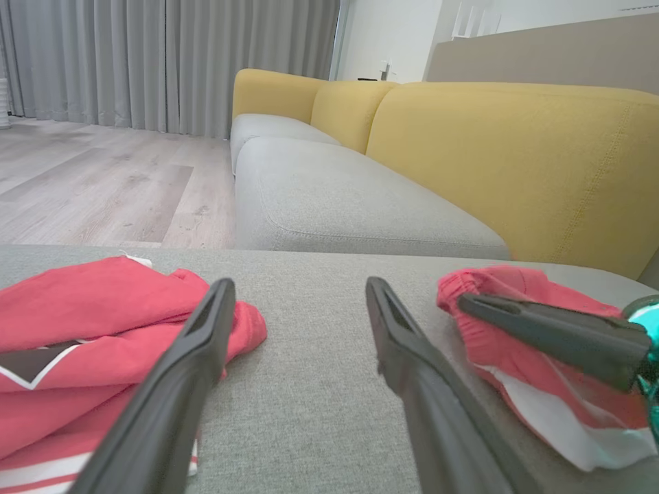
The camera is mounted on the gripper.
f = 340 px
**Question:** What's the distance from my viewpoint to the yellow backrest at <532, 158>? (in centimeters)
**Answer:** 79.3 centimeters.

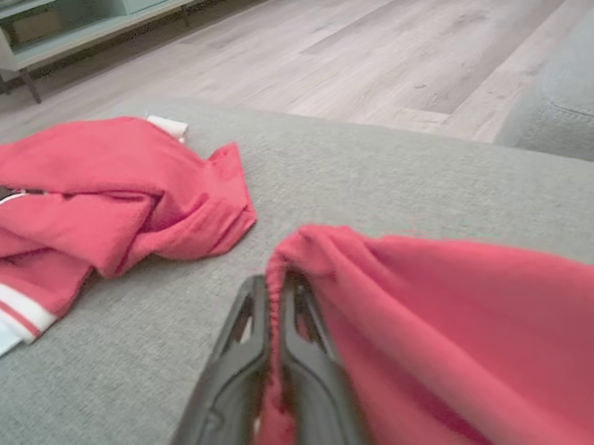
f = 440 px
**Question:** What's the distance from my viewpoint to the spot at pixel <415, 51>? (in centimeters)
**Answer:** 156.4 centimeters.

